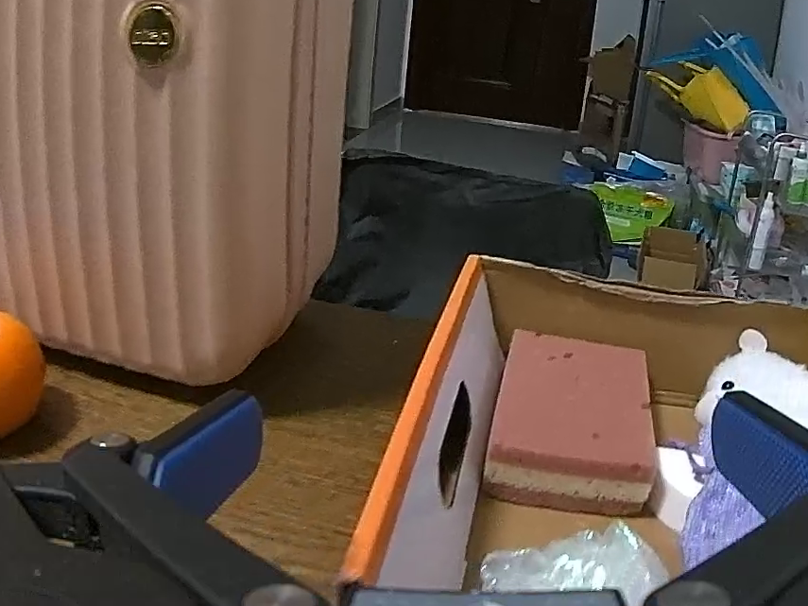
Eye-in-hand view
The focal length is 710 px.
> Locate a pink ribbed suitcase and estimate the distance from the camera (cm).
x=87, y=180, 28.1cm
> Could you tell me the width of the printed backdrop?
I can't spot any printed backdrop.
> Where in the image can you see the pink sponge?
x=574, y=416
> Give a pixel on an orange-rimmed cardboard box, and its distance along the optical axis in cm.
x=418, y=416, 22.3cm
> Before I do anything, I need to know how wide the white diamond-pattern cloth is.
I can't see the white diamond-pattern cloth here.
